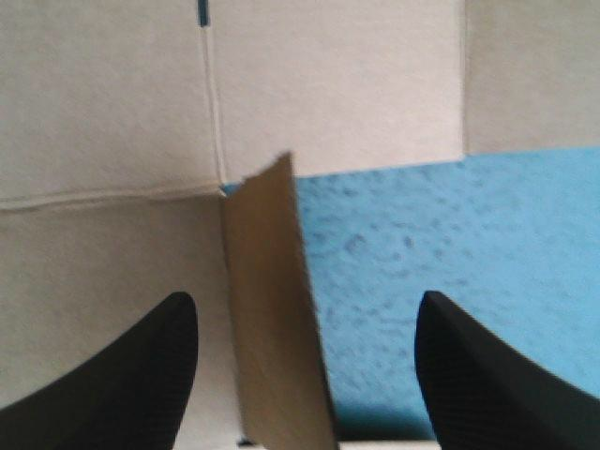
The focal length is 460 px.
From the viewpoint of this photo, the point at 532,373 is 81 mm away.
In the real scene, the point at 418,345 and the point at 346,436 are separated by 122 mm, point to point.
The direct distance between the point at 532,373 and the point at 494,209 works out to 150 mm.
